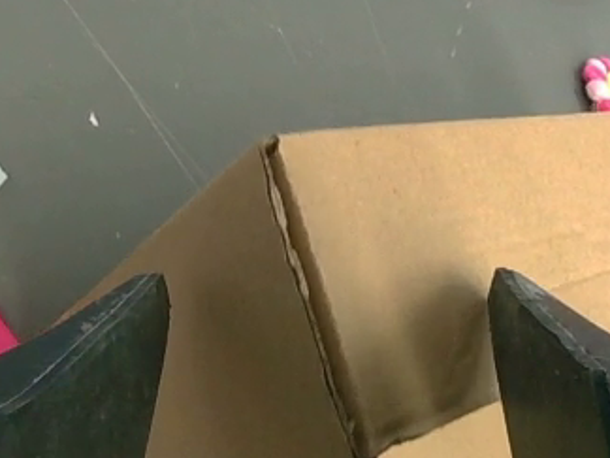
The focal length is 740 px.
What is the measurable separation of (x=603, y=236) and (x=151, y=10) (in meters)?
0.247

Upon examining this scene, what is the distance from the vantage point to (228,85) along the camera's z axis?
0.360m

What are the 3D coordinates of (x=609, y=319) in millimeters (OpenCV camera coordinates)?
(70, 21, 169)

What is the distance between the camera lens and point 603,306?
0.170m

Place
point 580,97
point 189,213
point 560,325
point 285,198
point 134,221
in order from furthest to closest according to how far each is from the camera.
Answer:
1. point 580,97
2. point 134,221
3. point 189,213
4. point 285,198
5. point 560,325

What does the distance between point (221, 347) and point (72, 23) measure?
0.221 metres

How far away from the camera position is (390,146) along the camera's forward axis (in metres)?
0.151

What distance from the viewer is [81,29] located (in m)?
0.325

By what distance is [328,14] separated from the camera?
1.356 ft

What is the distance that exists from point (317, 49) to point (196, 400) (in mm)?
271

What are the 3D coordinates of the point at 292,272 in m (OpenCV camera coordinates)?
(-0.002, 0.008, 0.132)

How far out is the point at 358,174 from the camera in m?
0.143

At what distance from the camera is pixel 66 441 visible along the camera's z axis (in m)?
0.098

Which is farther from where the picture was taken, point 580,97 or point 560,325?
point 580,97

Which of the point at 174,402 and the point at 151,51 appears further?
the point at 151,51

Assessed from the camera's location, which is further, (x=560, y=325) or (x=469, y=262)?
(x=469, y=262)

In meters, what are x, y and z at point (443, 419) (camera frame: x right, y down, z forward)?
(0.025, 0.034, 0.133)

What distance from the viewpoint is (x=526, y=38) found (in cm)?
51.7

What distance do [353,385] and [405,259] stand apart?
0.028 meters

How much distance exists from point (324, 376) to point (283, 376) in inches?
0.49

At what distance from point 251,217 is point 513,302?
0.050 m

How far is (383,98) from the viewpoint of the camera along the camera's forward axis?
1.368 ft

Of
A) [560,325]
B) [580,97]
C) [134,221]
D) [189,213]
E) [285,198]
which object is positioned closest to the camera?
[560,325]
